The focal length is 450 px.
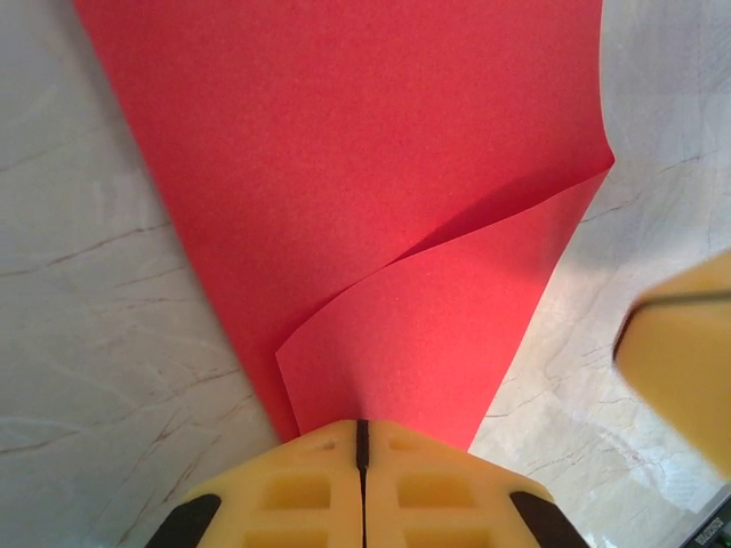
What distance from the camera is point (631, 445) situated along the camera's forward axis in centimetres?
19.9

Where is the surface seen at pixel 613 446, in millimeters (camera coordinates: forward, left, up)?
(187, -107, -72)

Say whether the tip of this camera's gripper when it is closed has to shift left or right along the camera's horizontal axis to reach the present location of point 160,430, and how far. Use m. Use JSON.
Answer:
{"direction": "left", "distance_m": 0.032}

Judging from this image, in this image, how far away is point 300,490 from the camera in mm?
71

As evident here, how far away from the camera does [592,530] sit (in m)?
0.21

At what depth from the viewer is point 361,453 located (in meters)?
0.07

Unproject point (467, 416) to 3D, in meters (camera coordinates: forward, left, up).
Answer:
(0.114, -0.028, -0.036)

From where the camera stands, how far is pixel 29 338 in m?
0.06

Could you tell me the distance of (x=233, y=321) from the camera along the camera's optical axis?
70 mm

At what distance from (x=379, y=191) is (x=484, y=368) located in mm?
58

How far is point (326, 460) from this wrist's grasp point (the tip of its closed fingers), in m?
0.02

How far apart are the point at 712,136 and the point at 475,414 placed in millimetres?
123

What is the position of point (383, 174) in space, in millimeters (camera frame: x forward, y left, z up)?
(76, -4, 17)

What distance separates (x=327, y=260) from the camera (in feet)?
0.25

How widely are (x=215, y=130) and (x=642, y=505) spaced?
29.1 centimetres

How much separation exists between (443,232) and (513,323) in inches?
1.52

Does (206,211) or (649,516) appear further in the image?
(649,516)

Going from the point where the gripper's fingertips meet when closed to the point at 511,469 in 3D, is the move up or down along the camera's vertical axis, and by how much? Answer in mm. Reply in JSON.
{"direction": "down", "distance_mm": 26}

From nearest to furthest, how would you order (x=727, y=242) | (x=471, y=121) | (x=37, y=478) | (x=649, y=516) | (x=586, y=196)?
(x=37, y=478), (x=471, y=121), (x=586, y=196), (x=727, y=242), (x=649, y=516)

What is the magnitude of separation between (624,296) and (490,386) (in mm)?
66

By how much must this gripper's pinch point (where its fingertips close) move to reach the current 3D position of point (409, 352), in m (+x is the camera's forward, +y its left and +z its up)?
(0.000, -0.010, 0.019)

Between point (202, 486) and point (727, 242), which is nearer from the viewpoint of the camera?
point (202, 486)

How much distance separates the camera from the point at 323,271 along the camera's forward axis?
7.6cm

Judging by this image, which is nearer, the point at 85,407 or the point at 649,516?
the point at 85,407

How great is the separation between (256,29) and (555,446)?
0.15 metres

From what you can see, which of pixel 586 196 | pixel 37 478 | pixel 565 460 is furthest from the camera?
pixel 565 460

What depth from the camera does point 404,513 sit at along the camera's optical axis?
0.191ft
